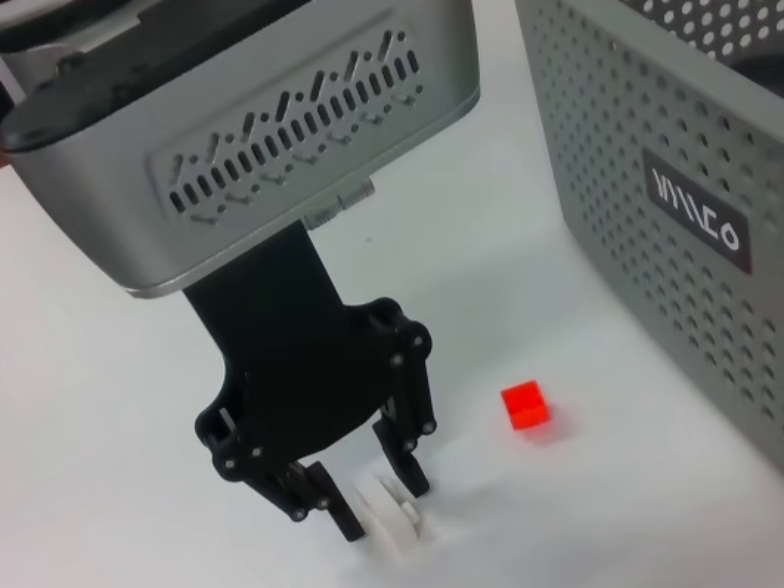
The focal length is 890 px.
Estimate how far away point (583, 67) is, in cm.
31.9
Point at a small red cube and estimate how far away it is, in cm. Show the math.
Location: (524, 402)
Edge pixels: (519, 386), (534, 427)
Span in pixels = √((534 − 519)² + (427 − 386)²) = 44 px
True span ≈ 1.8 cm
Distance = focal length × true span / span in pixels = 890 × 1.8 / 44 = 36.4 cm
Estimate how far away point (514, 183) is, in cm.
49.7
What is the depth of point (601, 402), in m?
0.38
